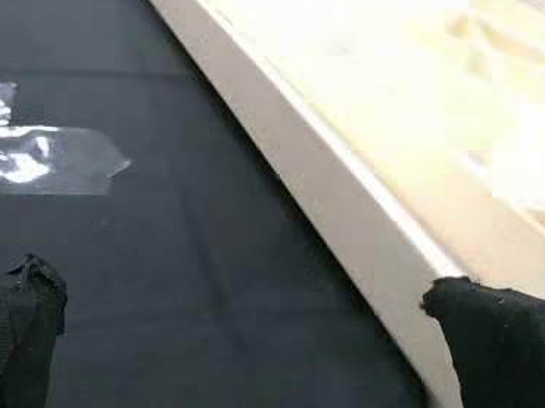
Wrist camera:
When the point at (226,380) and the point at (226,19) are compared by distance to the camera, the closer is the point at (226,380).
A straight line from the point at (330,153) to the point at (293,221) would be 1.6 in long.
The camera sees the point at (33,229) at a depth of 8.3 in.
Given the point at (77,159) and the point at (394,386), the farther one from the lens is the point at (77,159).
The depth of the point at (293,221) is 9.6 in.
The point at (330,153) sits 8.3 in from the camera.
